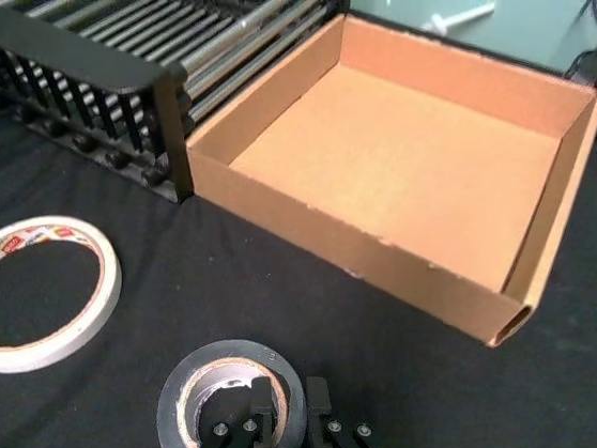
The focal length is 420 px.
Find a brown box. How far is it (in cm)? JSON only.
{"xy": [413, 159], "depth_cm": 29.5}
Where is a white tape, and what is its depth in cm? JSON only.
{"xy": [49, 350], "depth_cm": 20.0}
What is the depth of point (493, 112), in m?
0.32
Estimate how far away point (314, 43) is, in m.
0.32
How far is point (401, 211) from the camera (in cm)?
26.6
